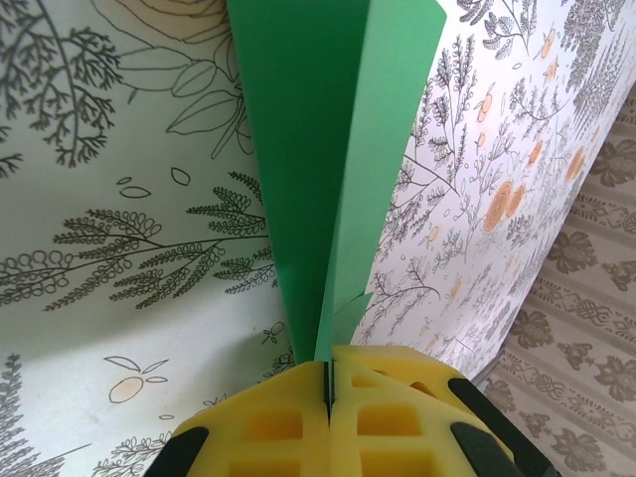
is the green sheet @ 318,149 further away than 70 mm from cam yes
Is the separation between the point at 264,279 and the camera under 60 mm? no
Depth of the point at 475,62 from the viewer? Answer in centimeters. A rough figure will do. approx. 16 cm
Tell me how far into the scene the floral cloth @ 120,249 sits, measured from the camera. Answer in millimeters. approx. 83 mm
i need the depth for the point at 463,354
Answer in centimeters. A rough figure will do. approx. 41 cm
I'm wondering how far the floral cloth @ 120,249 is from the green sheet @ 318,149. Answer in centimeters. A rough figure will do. approx. 6 cm
